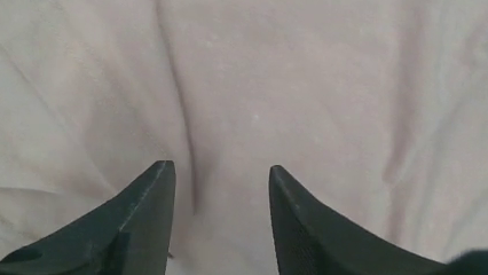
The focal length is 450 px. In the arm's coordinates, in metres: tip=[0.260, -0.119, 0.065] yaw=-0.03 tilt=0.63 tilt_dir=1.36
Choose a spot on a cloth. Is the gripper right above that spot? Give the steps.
Cloth: at (362, 16)
Where the gripper would land: (205, 128)
Error right in the image ≈ 0.069 m
Error up in the image ≈ 0.048 m
Image right, in the arm's axes = (cos(yaw), sin(yaw)) = (cos(-0.03), sin(-0.03)) = (1.000, -0.030)
Image up, in the arm's axes = (-sin(yaw), cos(yaw)) = (0.030, 1.000)
Move = error right × image right + error up × image up = 0.069 × (1.000, -0.030) + 0.048 × (0.030, 1.000) = (0.070, 0.046) m
New position = tip + move = (0.260, -0.119) + (0.070, 0.046) = (0.330, -0.073) m
Length of the move = √(0.070² + 0.046²) = 0.084 m
Lined up (within 0.02 m)? 0.084 ≥ 0.02, so no
